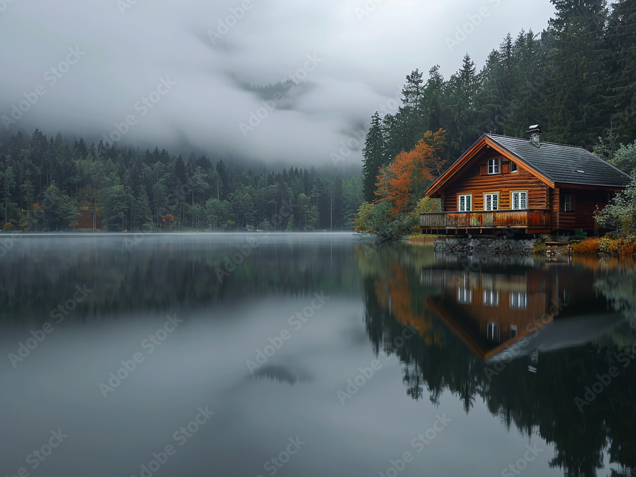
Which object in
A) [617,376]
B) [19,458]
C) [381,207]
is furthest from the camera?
[381,207]

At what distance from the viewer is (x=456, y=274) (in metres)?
20.4

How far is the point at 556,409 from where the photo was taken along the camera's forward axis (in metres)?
5.55

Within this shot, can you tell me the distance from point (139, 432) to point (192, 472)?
3.62 feet

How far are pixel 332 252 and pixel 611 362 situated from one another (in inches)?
1288

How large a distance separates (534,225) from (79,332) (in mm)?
30906

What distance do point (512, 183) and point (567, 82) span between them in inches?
903

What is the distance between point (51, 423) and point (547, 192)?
3610 centimetres

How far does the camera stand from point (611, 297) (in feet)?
43.7

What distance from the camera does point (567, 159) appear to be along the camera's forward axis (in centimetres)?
3805

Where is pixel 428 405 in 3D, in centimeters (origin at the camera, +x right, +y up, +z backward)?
(138, -208, -588)

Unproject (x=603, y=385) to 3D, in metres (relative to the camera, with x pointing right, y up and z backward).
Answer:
(3.83, -1.97, -6.33)

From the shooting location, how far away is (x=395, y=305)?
41.7ft

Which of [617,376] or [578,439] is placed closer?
[578,439]

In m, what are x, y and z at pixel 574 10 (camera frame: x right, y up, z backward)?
(36.92, 32.78, -67.87)

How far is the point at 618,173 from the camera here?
39.1 m

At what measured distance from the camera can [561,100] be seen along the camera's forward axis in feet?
171

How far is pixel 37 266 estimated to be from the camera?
25.1 meters

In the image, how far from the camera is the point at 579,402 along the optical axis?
578 centimetres

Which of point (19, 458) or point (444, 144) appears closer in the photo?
point (19, 458)

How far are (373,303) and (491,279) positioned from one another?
7224 millimetres

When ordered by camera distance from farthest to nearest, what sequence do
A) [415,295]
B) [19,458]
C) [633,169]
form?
[633,169]
[415,295]
[19,458]

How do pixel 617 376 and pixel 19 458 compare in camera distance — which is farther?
pixel 617 376
